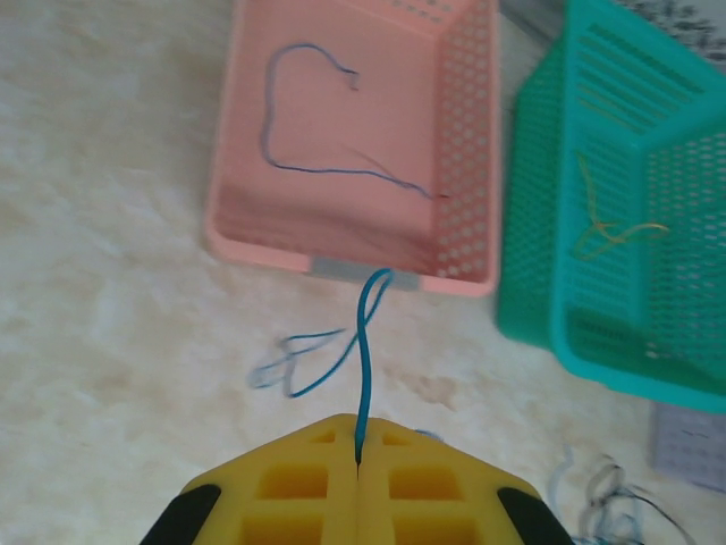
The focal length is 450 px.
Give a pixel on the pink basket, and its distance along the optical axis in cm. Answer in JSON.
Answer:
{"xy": [465, 136], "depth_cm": 38.8}

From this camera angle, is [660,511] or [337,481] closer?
[337,481]

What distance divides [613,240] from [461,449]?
0.984 ft

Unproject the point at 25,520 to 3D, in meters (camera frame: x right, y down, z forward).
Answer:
(-0.198, 0.147, 0.266)

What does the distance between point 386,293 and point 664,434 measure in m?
0.364

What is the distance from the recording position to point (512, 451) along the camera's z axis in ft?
1.347

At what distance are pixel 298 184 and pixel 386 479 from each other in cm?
32.5

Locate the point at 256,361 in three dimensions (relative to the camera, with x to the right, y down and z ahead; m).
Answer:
(-0.074, 0.064, 0.335)

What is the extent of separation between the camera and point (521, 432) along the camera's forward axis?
1.373 ft

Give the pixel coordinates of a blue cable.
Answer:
[361, 340]

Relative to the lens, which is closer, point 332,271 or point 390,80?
point 332,271

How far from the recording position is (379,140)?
0.408 m

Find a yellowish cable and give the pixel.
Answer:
(614, 236)

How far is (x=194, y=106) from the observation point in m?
0.350

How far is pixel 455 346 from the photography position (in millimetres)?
406

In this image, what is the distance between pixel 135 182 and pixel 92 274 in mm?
73

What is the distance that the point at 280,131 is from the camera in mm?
372

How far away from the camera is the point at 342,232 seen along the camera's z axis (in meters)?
0.379

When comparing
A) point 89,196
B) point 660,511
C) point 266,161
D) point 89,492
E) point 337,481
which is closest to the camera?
point 337,481

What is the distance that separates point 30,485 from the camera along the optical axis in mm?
269
